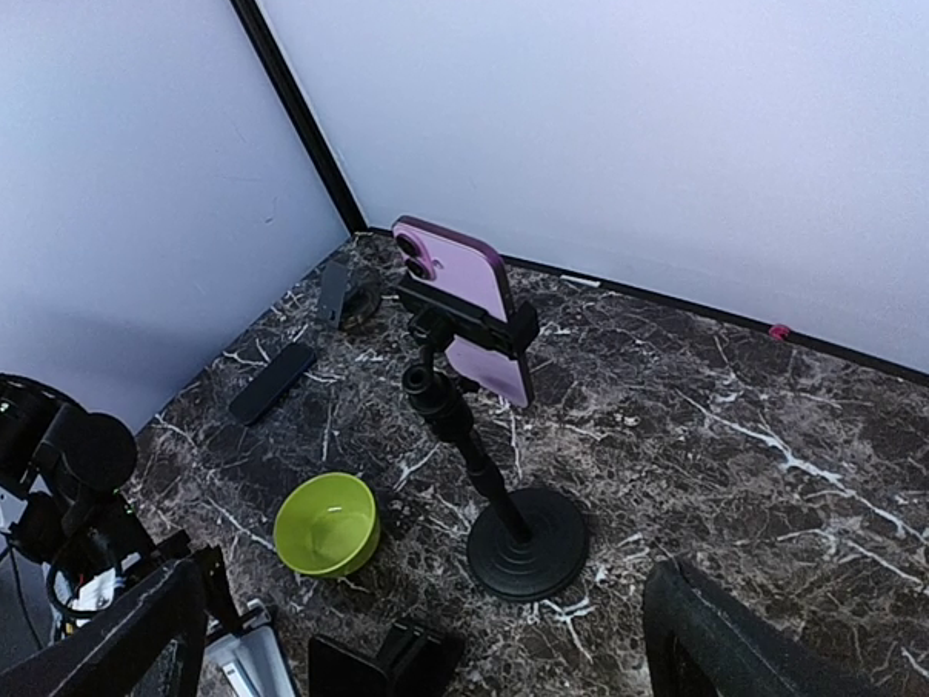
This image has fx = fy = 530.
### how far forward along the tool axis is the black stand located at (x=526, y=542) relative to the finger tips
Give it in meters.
Roughly 0.247 meters.

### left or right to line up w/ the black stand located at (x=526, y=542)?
Right.

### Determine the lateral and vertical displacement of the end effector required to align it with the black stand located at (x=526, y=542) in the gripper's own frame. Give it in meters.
Right: 0.090 meters; down: 0.267 meters.

